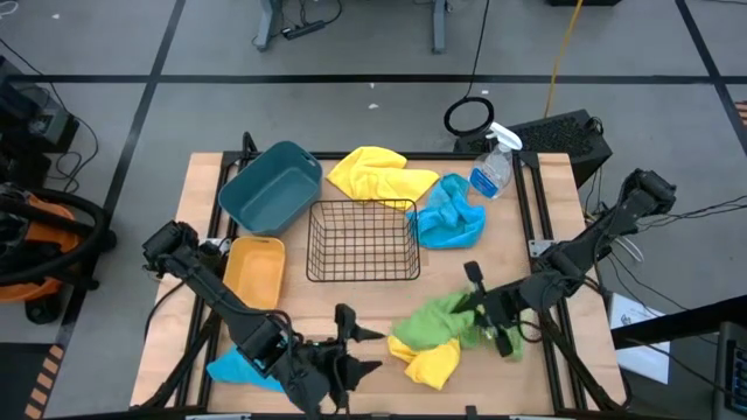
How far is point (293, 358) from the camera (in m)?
0.579
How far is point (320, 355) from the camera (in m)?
0.627
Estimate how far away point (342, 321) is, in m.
0.645
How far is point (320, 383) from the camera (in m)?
0.552
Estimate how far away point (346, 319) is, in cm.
64.3
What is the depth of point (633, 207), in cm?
68.3
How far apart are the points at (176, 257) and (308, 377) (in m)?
0.288
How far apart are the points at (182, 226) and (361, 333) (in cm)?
37.1
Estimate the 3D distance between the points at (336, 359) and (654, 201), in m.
0.633
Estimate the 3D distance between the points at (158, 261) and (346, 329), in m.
0.336
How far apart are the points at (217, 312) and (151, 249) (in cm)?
17.7
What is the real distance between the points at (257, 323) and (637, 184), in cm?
73.6
